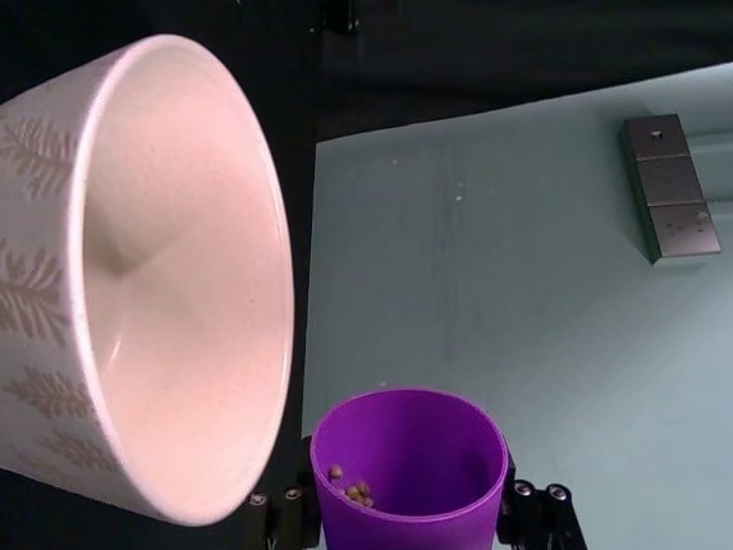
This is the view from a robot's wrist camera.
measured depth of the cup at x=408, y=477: 16 cm.
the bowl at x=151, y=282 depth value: 20 cm.
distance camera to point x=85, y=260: 18 cm.
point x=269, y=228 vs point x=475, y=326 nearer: Point x=269, y=228.
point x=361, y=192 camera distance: 90 cm.
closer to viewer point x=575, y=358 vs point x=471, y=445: Point x=471, y=445.
